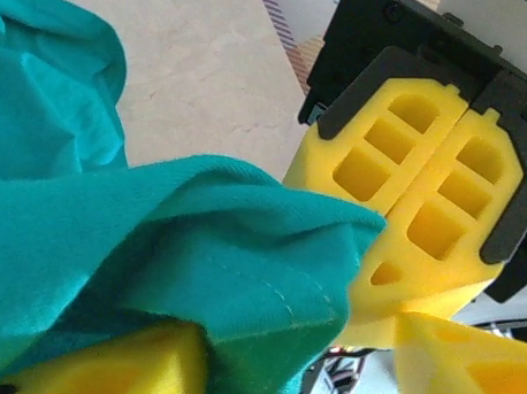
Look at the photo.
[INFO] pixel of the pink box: Not in frame
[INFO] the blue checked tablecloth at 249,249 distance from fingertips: Not found
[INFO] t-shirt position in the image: 75,233
